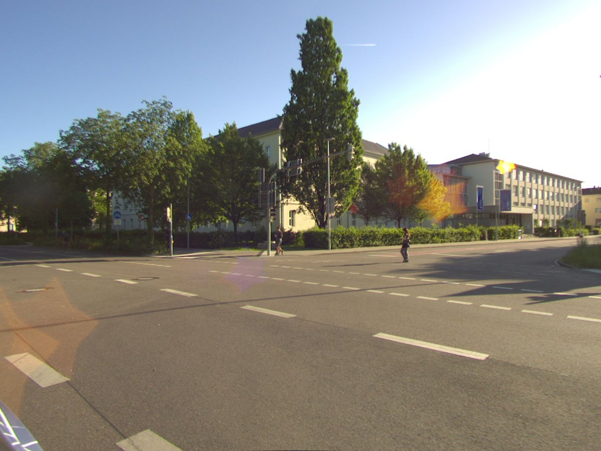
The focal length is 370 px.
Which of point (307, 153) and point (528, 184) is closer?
point (307, 153)

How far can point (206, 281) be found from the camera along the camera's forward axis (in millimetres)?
11423

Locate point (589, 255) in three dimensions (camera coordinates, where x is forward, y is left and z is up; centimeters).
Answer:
(1800, -1375, -139)

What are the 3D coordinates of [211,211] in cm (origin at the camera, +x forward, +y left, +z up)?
(3478, 827, 130)

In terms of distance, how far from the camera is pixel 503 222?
58.4 metres

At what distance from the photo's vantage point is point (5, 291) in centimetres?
978

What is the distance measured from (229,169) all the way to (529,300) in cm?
2837

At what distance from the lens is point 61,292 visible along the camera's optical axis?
9.60 meters

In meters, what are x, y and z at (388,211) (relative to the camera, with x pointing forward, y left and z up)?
(43.80, -10.29, 1.62)

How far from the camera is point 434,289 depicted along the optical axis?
9998mm

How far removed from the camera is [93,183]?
99.4ft

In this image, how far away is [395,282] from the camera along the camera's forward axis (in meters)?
11.5

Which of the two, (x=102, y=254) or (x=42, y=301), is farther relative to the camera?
(x=102, y=254)

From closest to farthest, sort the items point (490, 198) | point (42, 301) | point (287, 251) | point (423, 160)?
point (42, 301), point (287, 251), point (423, 160), point (490, 198)

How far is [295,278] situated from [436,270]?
6.68 meters

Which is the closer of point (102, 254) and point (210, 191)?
point (102, 254)

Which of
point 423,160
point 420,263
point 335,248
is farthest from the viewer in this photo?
point 423,160

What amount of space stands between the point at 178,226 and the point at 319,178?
49.2 ft

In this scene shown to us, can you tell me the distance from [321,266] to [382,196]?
25312 millimetres

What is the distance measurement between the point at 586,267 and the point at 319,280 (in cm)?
1325

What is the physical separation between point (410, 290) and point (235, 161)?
2572 centimetres

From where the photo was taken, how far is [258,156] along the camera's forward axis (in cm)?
3513

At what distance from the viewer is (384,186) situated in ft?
143
